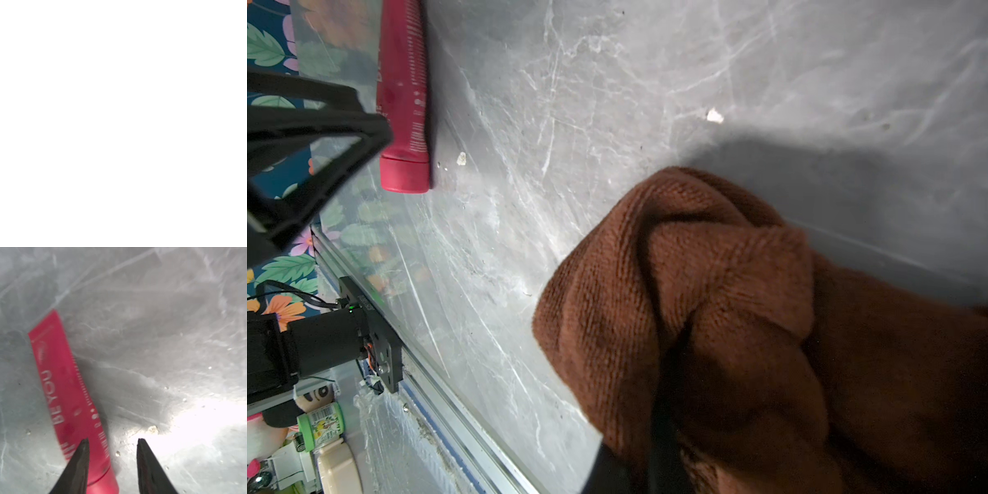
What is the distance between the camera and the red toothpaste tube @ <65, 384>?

about 12.1 centimetres

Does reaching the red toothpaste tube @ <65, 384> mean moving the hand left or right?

left

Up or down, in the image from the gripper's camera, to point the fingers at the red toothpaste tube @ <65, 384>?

up

